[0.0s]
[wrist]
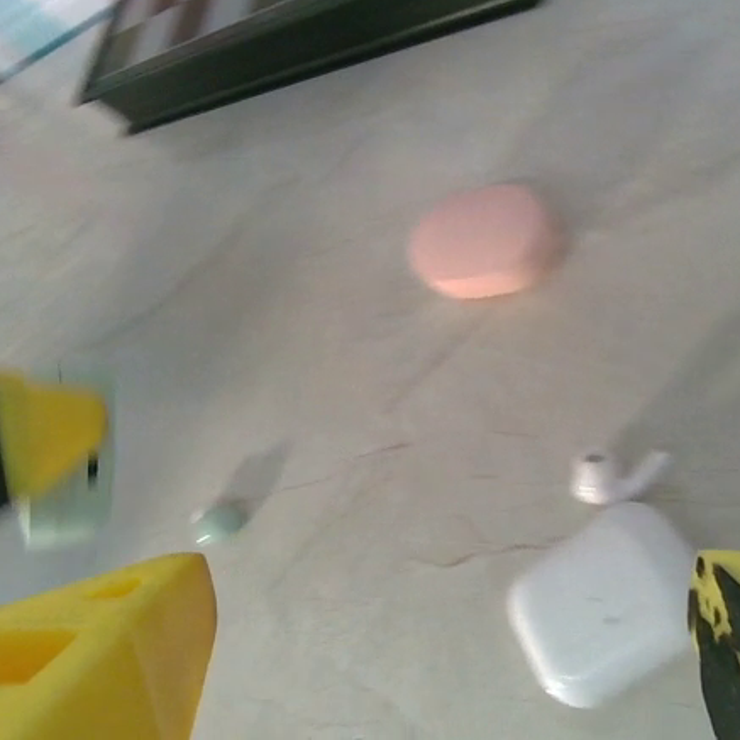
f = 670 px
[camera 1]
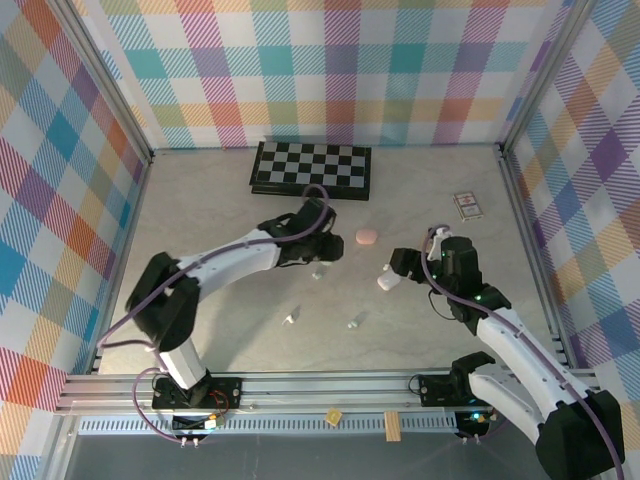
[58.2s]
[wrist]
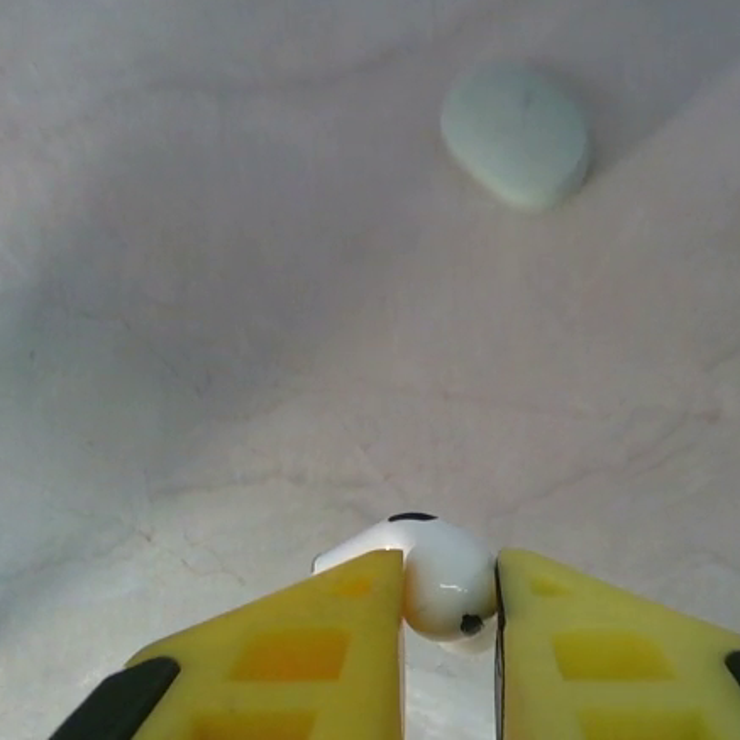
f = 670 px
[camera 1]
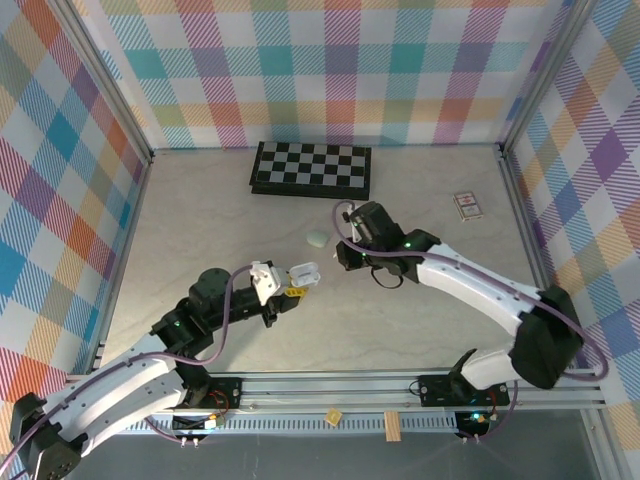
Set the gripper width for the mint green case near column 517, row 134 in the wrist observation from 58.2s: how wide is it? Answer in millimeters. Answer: 61 millimeters
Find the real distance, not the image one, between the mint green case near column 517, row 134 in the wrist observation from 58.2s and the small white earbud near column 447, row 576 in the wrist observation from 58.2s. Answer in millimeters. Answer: 185 millimeters
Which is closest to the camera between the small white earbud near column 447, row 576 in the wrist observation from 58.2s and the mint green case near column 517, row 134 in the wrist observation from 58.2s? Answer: the small white earbud
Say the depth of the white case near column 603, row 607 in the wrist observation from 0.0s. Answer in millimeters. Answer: 191 millimeters
